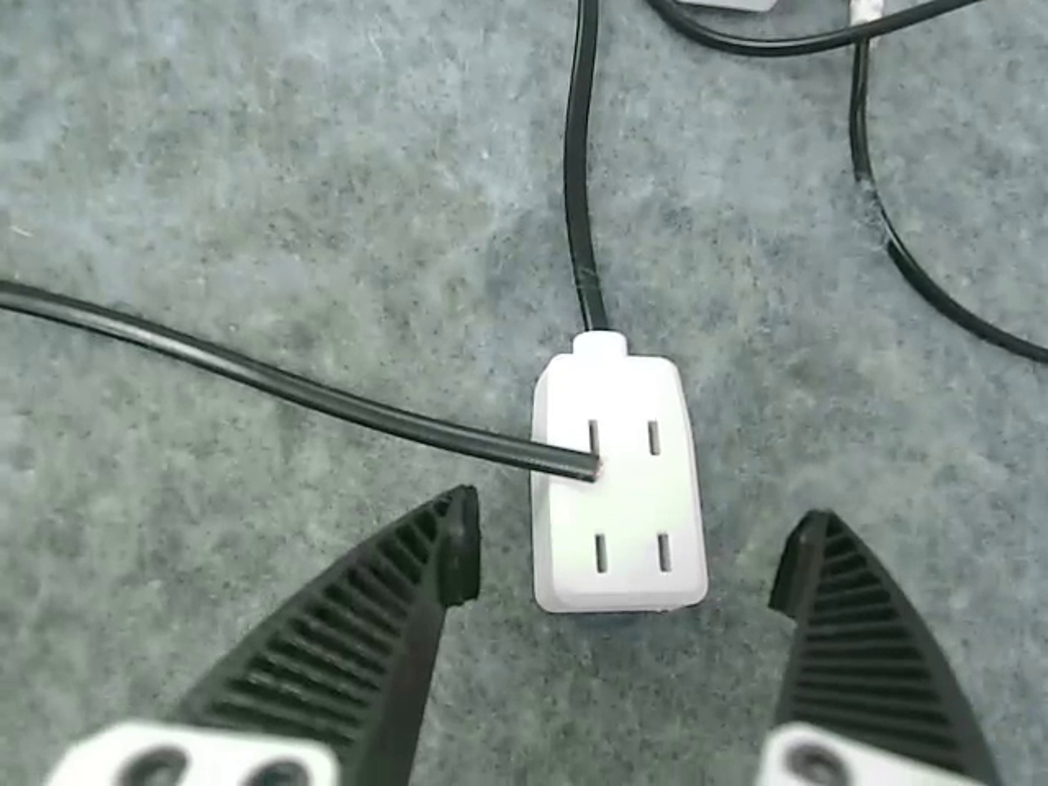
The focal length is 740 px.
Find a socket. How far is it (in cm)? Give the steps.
Pixel: (623, 480)
Opposite edges: (612, 332), (622, 610)
Size in pixels = √((622 − 612)² + (610 − 332)²) = 278 px
Physical size ≈ 5.6 cm
Depth = focal length × physical size ÷ size in pixels = 740 × 5.6 ÷ 278 = 14.9 cm
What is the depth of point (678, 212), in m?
0.18
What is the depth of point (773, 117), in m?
0.19
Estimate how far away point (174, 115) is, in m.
0.16
